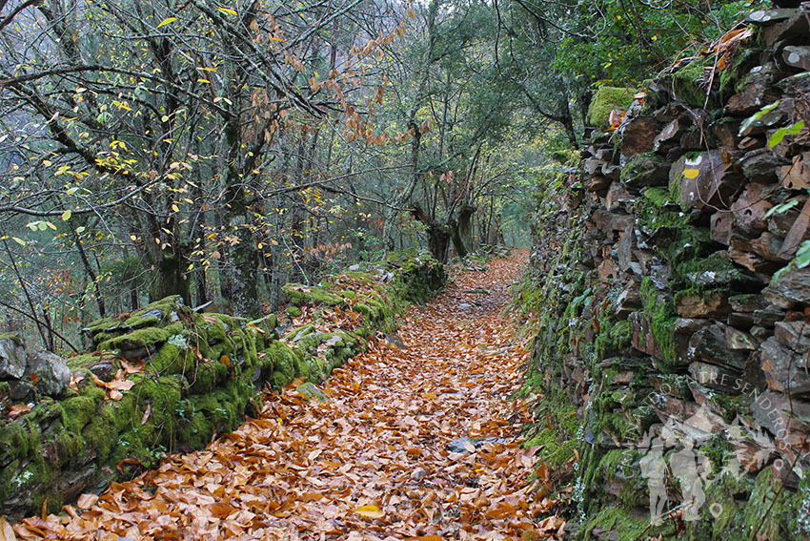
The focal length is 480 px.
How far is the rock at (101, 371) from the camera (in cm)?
378.8
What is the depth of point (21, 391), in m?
3.061
